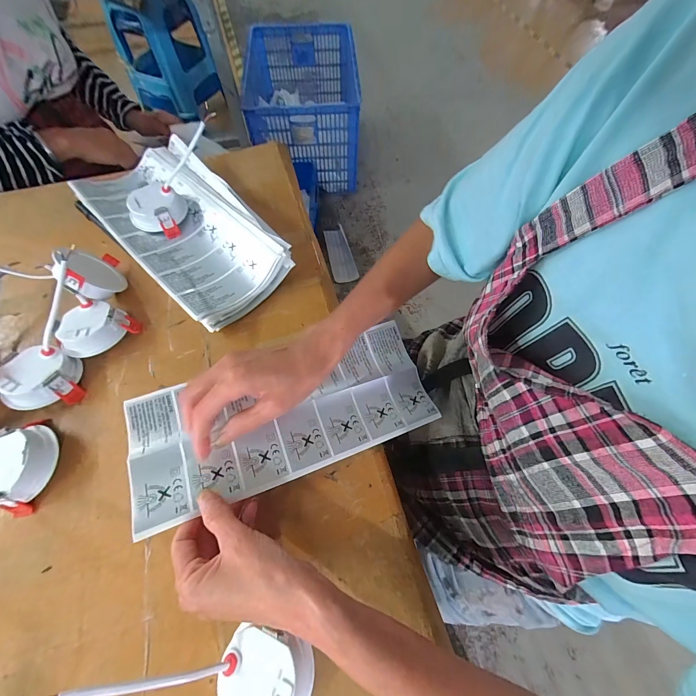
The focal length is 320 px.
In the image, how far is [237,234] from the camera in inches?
16.03

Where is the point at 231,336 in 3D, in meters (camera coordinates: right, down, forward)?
(-0.139, -0.014, 0.381)

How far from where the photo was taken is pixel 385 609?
0.265m

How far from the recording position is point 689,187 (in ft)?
0.493

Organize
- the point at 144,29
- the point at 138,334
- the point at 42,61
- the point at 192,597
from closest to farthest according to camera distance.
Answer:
the point at 192,597
the point at 138,334
the point at 42,61
the point at 144,29

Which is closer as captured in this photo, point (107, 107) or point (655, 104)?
point (655, 104)

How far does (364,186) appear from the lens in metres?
1.691

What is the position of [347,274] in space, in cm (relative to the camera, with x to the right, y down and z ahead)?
(-0.1, -31.9, 138.3)

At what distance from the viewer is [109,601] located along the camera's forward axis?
0.272 meters

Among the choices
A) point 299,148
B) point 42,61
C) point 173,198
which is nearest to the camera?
point 173,198

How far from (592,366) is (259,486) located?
0.273 meters

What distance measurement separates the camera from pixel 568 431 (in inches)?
8.01

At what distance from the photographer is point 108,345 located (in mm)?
362

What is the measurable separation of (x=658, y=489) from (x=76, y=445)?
46.4 cm

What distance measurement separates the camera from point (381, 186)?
5.584 feet

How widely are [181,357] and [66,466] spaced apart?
14.7 centimetres

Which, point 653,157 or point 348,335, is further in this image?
point 348,335

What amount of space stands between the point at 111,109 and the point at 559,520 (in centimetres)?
114.4

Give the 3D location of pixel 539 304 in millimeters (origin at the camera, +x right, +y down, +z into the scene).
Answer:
(132, -30, 220)

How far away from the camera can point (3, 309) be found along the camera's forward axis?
15.92 inches

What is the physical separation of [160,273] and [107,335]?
91 millimetres

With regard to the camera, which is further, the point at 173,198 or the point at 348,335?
the point at 173,198

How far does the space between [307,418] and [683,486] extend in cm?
26.3
